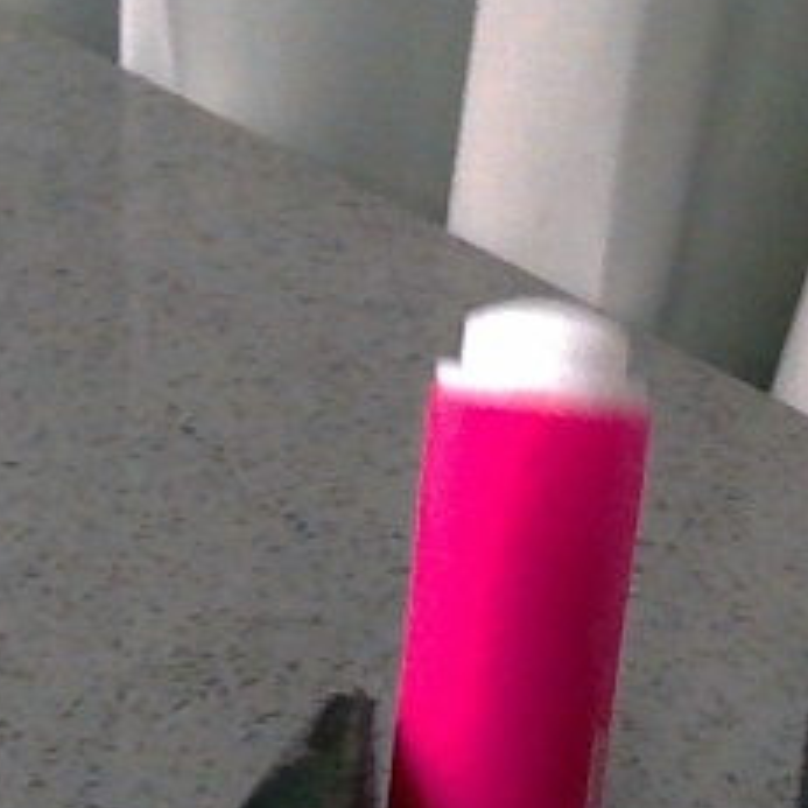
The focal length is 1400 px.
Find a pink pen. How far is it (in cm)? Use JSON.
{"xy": [536, 424], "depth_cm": 8.1}
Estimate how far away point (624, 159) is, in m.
0.387
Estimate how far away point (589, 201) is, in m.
0.398
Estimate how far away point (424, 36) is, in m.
0.452
